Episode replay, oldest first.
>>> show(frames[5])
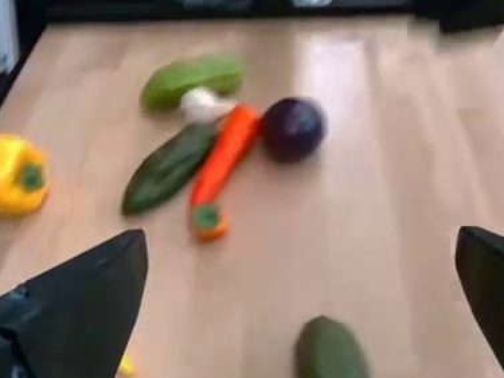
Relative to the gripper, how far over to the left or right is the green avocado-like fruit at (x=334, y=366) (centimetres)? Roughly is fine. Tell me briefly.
5 centimeters to the right, more or less.
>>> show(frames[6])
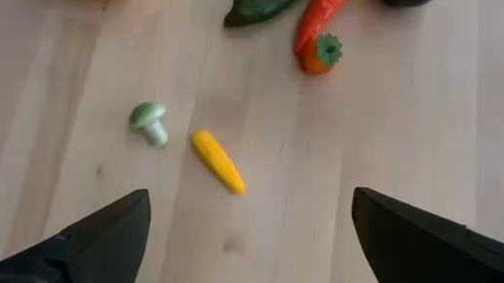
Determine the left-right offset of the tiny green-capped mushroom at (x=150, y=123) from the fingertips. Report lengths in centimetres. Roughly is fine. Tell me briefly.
Close to 6 centimeters to the left.
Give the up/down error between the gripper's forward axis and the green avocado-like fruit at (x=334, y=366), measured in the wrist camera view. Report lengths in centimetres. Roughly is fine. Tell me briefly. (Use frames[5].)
The green avocado-like fruit at (x=334, y=366) is 17 centimeters down.
